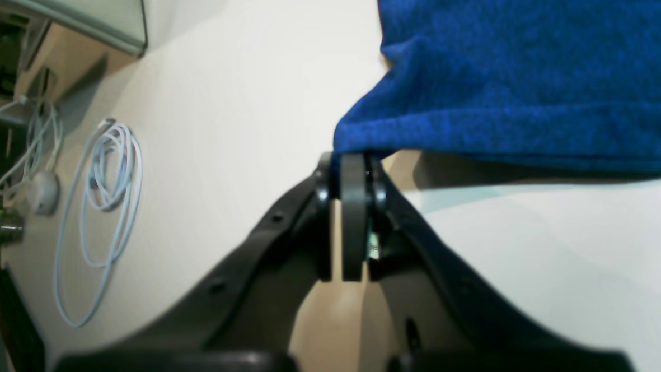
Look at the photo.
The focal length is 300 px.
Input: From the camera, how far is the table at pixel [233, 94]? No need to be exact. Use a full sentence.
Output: In this image, the depth of the table at pixel [233, 94] is roughly 243 mm.
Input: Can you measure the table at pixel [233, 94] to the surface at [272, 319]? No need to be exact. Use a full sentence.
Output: In the real scene, the table at pixel [233, 94] and the surface at [272, 319] are separated by 208 mm, point to point.
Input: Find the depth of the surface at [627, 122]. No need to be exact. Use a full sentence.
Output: The surface at [627, 122] lies at roughly 92 mm from the camera.
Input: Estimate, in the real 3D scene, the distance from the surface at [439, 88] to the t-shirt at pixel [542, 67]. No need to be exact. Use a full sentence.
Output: Taking depth into account, the surface at [439, 88] and the t-shirt at pixel [542, 67] are 38 mm apart.
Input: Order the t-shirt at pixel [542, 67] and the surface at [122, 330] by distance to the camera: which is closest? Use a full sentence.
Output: Between the t-shirt at pixel [542, 67] and the surface at [122, 330], the one more in the foreground is the t-shirt at pixel [542, 67].
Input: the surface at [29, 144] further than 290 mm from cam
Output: yes
